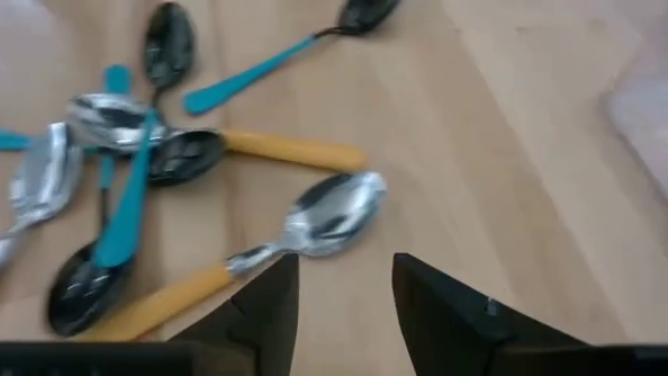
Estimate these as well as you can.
The move that takes the tool tip to the light-blue handle at pixel column 201, row 100, in its own frame, is 0.087 m to the left, 0.034 m up and 0.170 m forward.
To center on the orange handle at pixel column 162, row 305, the arm must translate left.
Along where the gripper points, the separation between its tips and the orange handle at pixel column 162, row 305 is 0.062 m.
